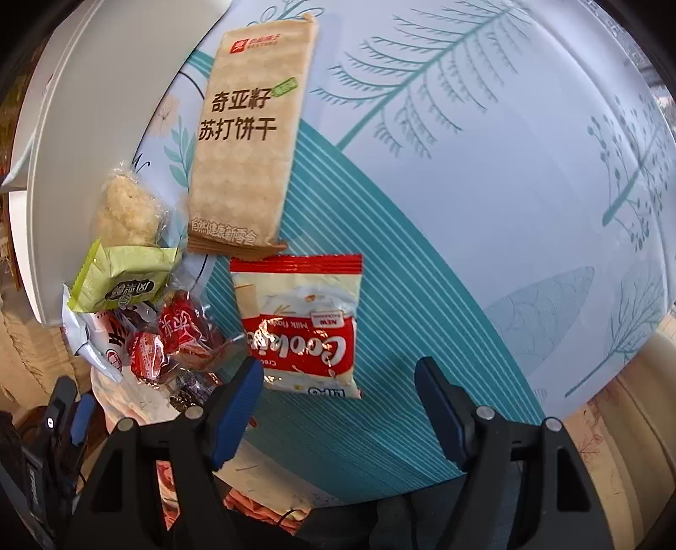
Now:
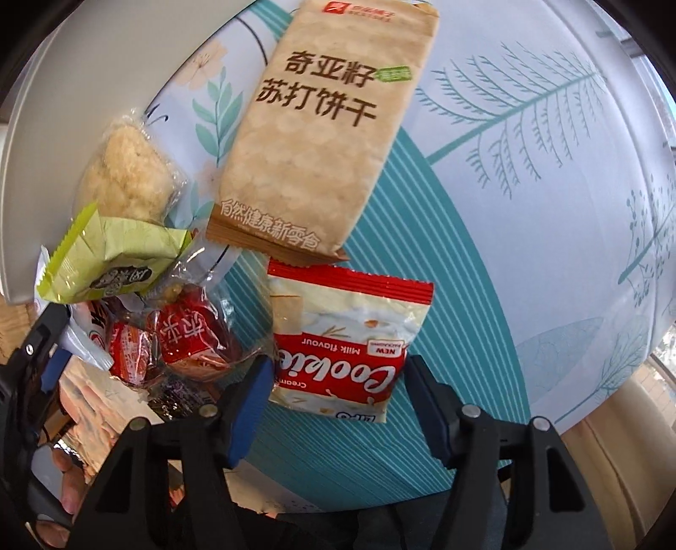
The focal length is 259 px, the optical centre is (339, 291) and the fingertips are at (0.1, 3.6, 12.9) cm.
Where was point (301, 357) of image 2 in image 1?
[264, 336]
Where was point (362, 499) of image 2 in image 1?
[376, 488]
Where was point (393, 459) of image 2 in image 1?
[392, 443]
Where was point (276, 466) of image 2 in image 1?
[287, 454]
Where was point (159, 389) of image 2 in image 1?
[177, 387]
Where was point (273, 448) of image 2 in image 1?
[279, 435]
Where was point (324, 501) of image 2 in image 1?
[342, 492]
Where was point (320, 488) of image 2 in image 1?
[334, 478]
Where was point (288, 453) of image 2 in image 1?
[293, 439]
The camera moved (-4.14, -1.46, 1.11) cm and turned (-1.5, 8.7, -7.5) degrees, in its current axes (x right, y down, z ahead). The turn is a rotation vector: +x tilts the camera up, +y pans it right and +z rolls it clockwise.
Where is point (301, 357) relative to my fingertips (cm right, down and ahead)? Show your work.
Same point in image 1: (264, 336)
Lens distortion: small
With the camera's turn undone = (264, 336) rotated by (1.5, -8.7, 7.5) degrees = (214, 318)
Shift in x = 214 − 301 = -87 px
Pixels from centre = 214 − 339 = -125 px
Depth = (focal length × move right − pixels from centre × move ahead) / shift = (259 × (-4.14) − (-125) × 1.11) / (-87) = (-1072.26 − (-138.75)) / (-87) = -933.51 / (-87) = 10.7 cm
Right of the camera = (x − centre x) × depth / focal length = (301 − 339) × 10.7 / 259 = -1.6 cm
Down from the camera = (y − centre y) × depth / focal length = (357 − 291) × 10.7 / 259 = 2.7 cm
Offset = (right, down, depth) − fingertips = (-1.6, 2.7, 10.7) − (0.1, 3.6, 12.9) = (-1.7, -0.9, -2.2) cm
Between the fingers? maybe
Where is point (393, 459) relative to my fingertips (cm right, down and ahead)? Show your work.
Same point in image 1: (392, 443)
Lens distortion: too large to triangulate
Depth ≈ 15.6 cm
Right of the camera ≈ 4.0 cm
Down from the camera ≈ 12.2 cm
Offset = (right, down, depth) − fingertips = (4.0, 12.2, 15.6) − (0.1, 3.6, 12.9) = (3.9, 8.6, 2.7) cm
Between the fingers? no
